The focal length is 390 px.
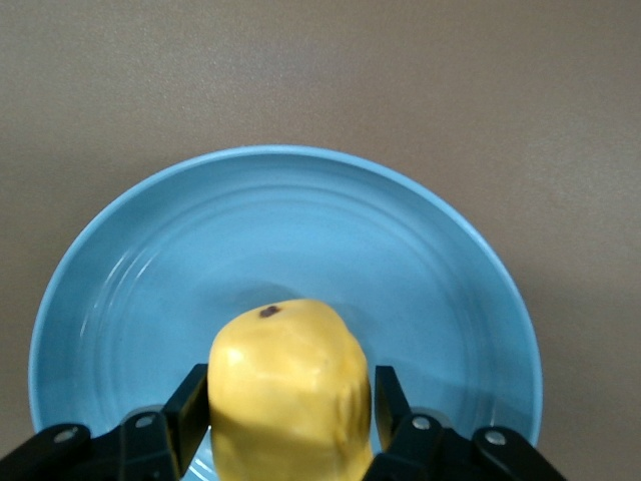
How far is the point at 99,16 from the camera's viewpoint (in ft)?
0.516

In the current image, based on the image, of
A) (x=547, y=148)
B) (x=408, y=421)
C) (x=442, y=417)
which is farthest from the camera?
(x=547, y=148)

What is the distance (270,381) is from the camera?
0.406ft

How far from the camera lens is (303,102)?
6.27 inches

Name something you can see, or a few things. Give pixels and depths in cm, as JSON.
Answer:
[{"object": "yellow potato", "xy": [285, 381], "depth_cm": 12.3}, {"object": "blue plate", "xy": [401, 252], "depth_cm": 15.7}]

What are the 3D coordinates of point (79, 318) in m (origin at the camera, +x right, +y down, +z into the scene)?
(-0.099, 0.031, 0.156)

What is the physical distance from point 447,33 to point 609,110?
0.073 metres

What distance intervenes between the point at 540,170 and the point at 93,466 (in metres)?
0.185

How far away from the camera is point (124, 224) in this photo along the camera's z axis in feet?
0.480

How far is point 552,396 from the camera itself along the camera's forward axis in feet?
0.564

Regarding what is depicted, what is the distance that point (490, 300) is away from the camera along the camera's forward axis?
0.490 ft

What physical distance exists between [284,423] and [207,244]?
76mm

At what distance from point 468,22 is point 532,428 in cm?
16.0

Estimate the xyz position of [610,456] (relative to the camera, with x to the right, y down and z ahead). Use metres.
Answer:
(0.130, 0.097, 0.174)

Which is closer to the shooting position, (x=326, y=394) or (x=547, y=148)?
(x=326, y=394)

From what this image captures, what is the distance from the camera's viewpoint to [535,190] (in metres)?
0.161

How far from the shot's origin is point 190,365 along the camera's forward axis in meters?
0.168

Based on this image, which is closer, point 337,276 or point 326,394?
point 326,394
